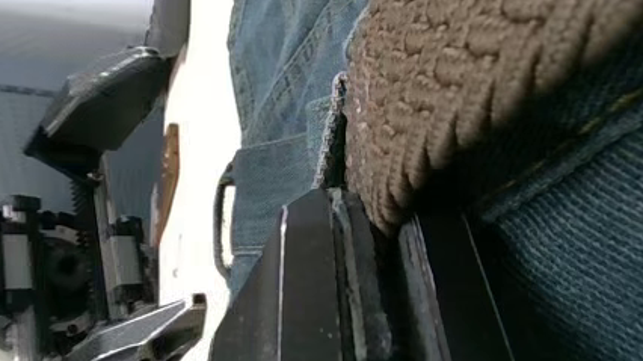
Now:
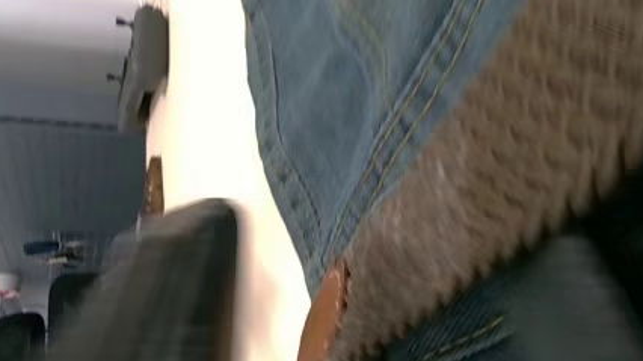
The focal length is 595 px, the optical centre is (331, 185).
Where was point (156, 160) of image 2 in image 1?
[173, 127]
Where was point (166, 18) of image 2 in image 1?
out of view
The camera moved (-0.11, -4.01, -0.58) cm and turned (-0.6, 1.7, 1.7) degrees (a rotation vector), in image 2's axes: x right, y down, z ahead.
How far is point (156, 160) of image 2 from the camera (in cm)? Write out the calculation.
In image 1: (173, 127)
Lens distortion: small
Corrected for the turn = (173, 127) rotated by (0.6, -1.7, -1.7) degrees = (152, 125)
Parallax in y = 125 - 160 = -35 px
Pixels from centre = 125 - 185 = -60 px
Depth = (focal length · move down - pixels from centre · move ahead) / parallax = (595 · (-4.01) - (-60) · (-0.58)) / (-35) = (-2385.95 - 34.8) / (-35) = -2420.75 / (-35) = 69.2 cm
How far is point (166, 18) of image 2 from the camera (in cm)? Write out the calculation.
In image 1: out of view, so can't triangulate
Depth by eye ≈ 69.2 cm
